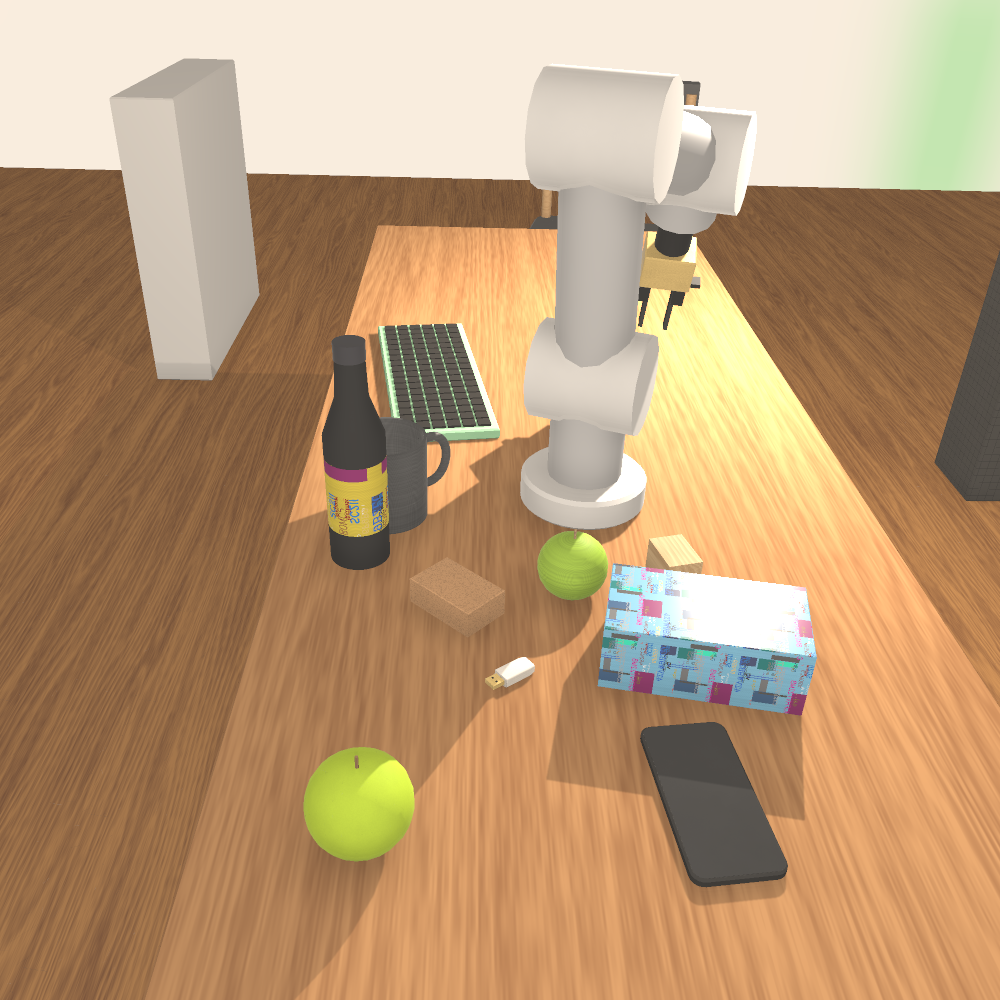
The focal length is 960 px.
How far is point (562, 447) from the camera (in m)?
1.016
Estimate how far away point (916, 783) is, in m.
0.739
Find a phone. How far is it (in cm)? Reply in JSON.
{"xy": [711, 806], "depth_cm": 70.4}
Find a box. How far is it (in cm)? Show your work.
Location: (708, 639)
Endpoints: (605, 624), (815, 653)
Span in pixels = √((815 − 605)² + (653 − 624)²) = 212 px
True span ≈ 16.9 cm
Distance = focal length × true span ÷ span in pixels = 960 × 16.9 ÷ 212 = 76.5 cm
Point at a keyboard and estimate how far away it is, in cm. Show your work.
Location: (436, 381)
Endpoints: (387, 390), (479, 375)
Span in pixels = √((479 − 387)² + (390 − 375)²) = 93 px
True span ≈ 13.0 cm
Distance = focal length × true span ÷ span in pixels = 960 × 13.0 ÷ 93 = 134.2 cm
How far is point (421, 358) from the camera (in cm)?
136.0
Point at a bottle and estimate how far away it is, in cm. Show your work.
Location: (355, 464)
Endpoints: (323, 453), (385, 451)
Span in pixels = √((385 − 323)² + (453 − 451)²) = 62 px
True span ≈ 5.8 cm
Distance = focal length × true span ÷ span in pixels = 960 × 5.8 ÷ 62 = 89.8 cm
